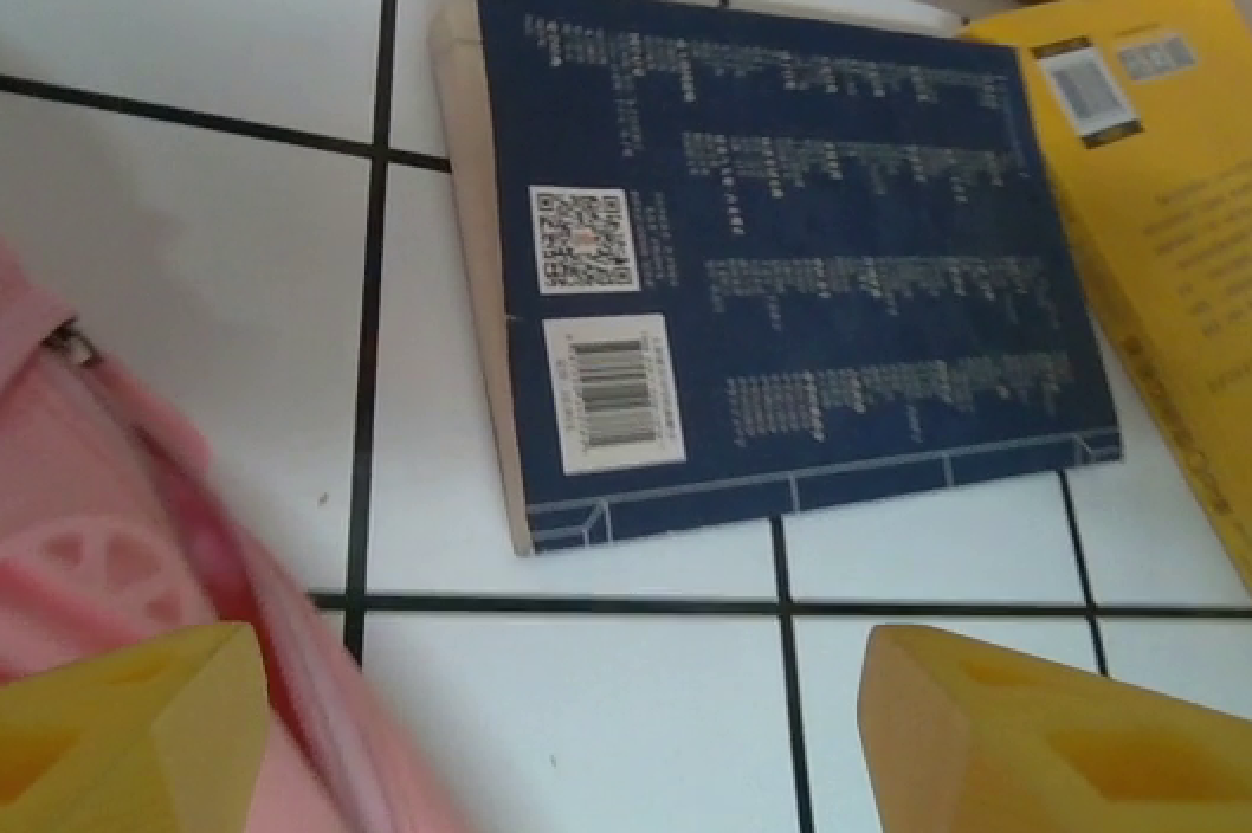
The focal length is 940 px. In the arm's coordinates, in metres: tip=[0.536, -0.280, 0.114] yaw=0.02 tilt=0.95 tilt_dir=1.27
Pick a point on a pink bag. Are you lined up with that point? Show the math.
Pink bag: pixel (10, 517)
Going straight down, the gripper lands at: (350, 701)
Error right in the picture ~ -0.058 m
Error up in the picture ~ 0.020 m
Picture right, in the arm's axes = (cos(yaw), sin(yaw)) = (cos(0.02), sin(0.02)) = (1.000, 0.020)
Picture up, in the arm's axes = (-sin(yaw), cos(yaw)) = (-0.020, 1.000)
Move = error right * picture right + error up * picture up = -0.058 * (1.000, 0.020) + 0.020 * (-0.020, 1.000) = (-0.058, 0.019) m
Target = tip + move = (0.536, -0.280) + (-0.058, 0.019) = (0.478, -0.261) m
Length of the move = sqrt((-0.058)**2 + 0.019**2) = 0.061 m
Lined up (within 0.02 m)? 0.061 >= 0.02, so no
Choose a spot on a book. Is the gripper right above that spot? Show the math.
Book: pixel (777, 287)
Going straight down, the gripper lands at: (350, 701)
Error right in the picture ~ 0.092 m
Error up in the picture ~ 0.095 m
Picture right, in the arm's axes = (cos(yaw), sin(yaw)) = (cos(0.02), sin(0.02)) = (1.000, 0.020)
Picture up, in the arm's axes = (-sin(yaw), cos(yaw)) = (-0.020, 1.000)
Move = error right * picture right + error up * picture up = 0.092 * (1.000, 0.020) + 0.095 * (-0.020, 1.000) = (0.090, 0.097) m
Target = tip + move = (0.536, -0.280) + (0.090, 0.097) = (0.626, -0.183) m
Length of the move = sqrt(0.090**2 + 0.097**2) = 0.132 m
Lined up (within 0.02 m)? 0.132 >= 0.02, so no
